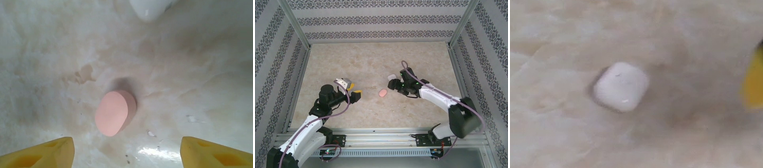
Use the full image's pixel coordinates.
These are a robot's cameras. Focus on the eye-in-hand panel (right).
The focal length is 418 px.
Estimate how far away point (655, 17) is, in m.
0.539
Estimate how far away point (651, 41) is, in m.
0.497
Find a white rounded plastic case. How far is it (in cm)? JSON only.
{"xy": [621, 87], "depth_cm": 39.3}
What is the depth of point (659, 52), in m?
0.485
